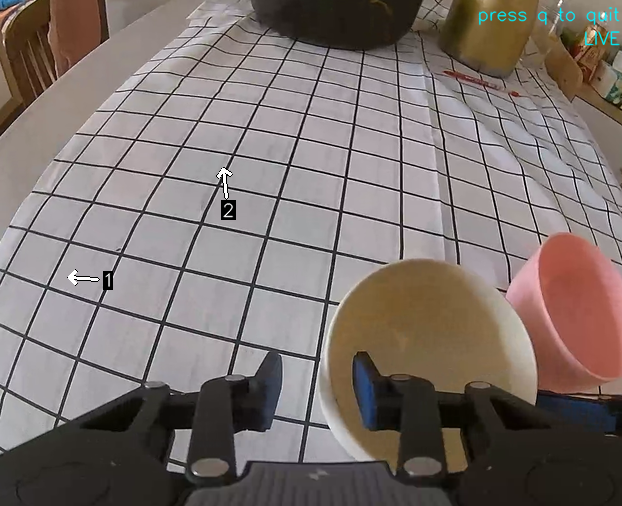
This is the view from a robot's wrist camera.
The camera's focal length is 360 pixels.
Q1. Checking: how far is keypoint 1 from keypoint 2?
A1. 142 mm

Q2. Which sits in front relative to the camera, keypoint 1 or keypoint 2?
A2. Keypoint 1

